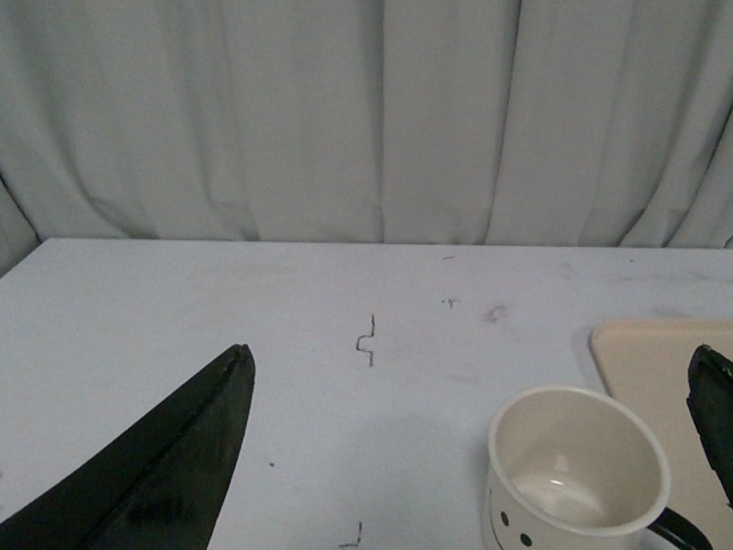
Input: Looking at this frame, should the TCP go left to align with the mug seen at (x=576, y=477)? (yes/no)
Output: No
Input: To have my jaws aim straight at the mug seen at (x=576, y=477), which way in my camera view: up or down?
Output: down
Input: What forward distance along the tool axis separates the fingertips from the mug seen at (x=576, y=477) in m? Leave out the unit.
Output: 0.157
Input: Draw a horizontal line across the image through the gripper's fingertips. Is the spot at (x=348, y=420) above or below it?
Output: Below
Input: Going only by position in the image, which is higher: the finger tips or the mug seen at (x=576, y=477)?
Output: The finger tips
